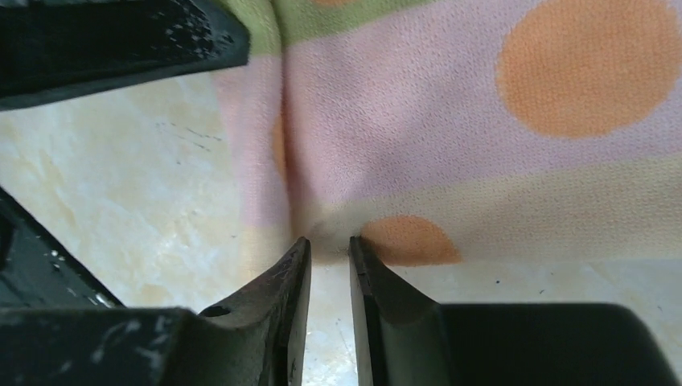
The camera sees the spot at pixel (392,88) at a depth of 12.5 cm.
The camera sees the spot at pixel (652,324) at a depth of 13.1 cm.
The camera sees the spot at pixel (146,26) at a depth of 10.3 cm.
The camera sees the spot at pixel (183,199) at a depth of 18.7 cm.
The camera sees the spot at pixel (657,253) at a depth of 12.3 cm.
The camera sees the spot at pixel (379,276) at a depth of 9.8 cm.
